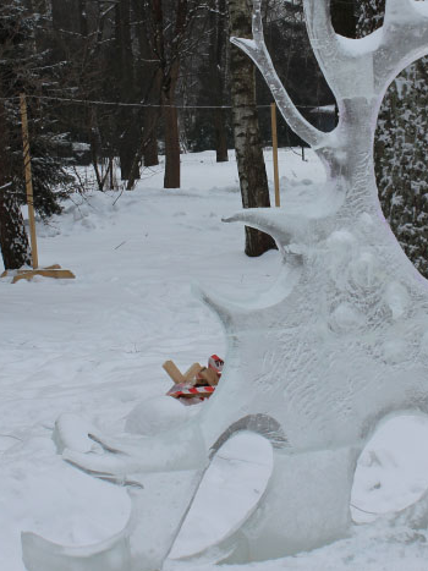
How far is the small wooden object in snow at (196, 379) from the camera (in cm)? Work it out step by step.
Opposite edges: (162, 366), (223, 366)
Physical span ~ 34.8 cm
Span in the image = 223 - 162 = 61 px
Focal length ~ 850 px
Depth = focal length * physical span / span in the image = 850 * 34.8 / 61 = 484.9 cm
